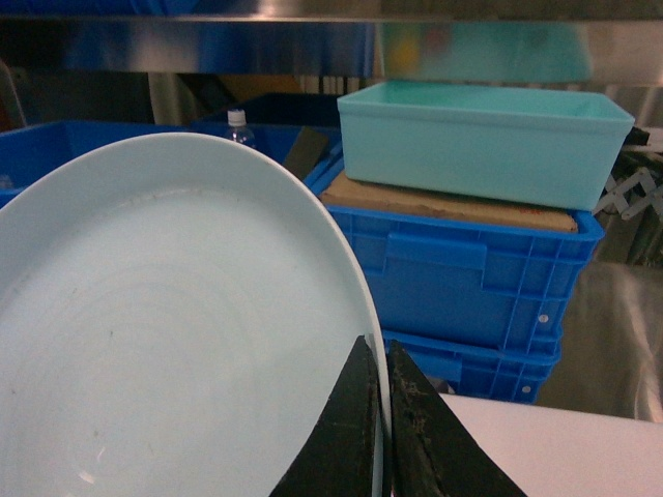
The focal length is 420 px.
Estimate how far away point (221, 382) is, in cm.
12.1
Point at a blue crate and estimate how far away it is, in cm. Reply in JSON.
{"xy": [472, 284], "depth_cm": 46.0}
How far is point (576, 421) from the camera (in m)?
0.462
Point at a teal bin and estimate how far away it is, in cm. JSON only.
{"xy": [528, 145], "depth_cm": 44.7}
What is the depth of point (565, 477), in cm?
40.9
